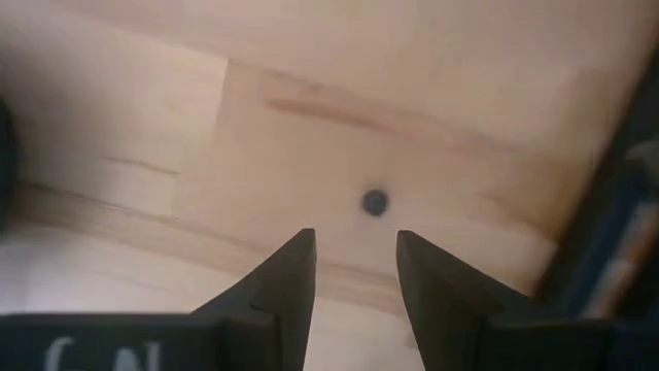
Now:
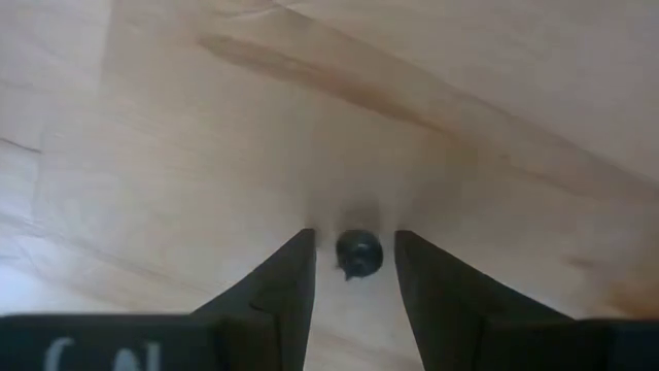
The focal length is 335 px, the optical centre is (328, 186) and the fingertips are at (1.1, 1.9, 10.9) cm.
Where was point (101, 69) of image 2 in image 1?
[216, 123]
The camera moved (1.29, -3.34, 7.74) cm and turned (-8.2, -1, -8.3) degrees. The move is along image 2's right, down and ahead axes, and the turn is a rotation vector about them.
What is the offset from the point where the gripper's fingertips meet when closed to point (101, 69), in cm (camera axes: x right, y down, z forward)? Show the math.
Same point in image 1: (216, 123)
Lens distortion: small
Without the rotation = (216, 123) rotated by (8.2, 1, 8.3) degrees = (232, 56)
Shift in x = 232 - 101 = 131 px
Pixels from centre = 232 - 328 = -96 px
Depth = (focal length * move right - pixels from centre * move ahead) / shift = (335 * 1.29 - (-96) * 7.74) / 131 = (432.15 - (-743.04)) / 131 = 1175.19 / 131 = 9.0 cm
Right of the camera = (x - centre x) * depth / focal length = (101 - 328) * 9.0 / 335 = -6.1 cm
Down from the camera = (y - centre y) * depth / focal length = (69 - 186) * 9.0 / 335 = -3.1 cm
From the fingertips = (right, down, depth) - fingertips = (-6.1, -3.1, 9.0) - (1.1, 1.9, 10.9) = (-7.2, -5.0, -1.9) cm
Between the fingers? no
